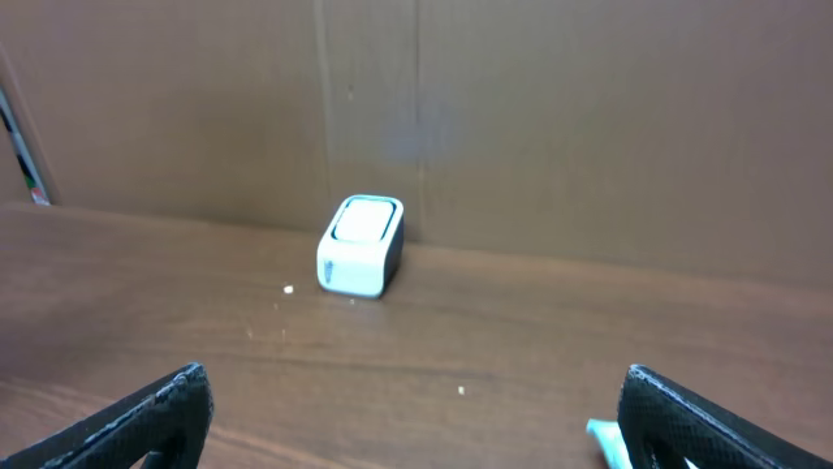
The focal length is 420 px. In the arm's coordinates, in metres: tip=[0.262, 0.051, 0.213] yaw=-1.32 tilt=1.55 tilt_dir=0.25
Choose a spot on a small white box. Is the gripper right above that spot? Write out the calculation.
Small white box: pixel (362, 240)
Spot straight below the gripper: below the image
Error right in the image ≈ -0.067 m
Error up in the image ≈ 0.400 m
Image right, in the arm's axes = (cos(yaw), sin(yaw)) = (cos(-1.32), sin(-1.32)) = (0.248, -0.969)
Image up, in the arm's axes = (-sin(yaw), cos(yaw)) = (0.969, 0.248)
Move = error right × image right + error up × image up = -0.067 × (0.248, -0.969) + 0.400 × (0.969, 0.248) = (0.371, 0.164) m
Goal = tip + move = (0.262, 0.051) + (0.371, 0.164) = (0.633, 0.215) m
Distance to move = √(0.371² + 0.164²) = 0.406 m
Lined up (within 0.02 m)? 0.406 ≥ 0.02, so no
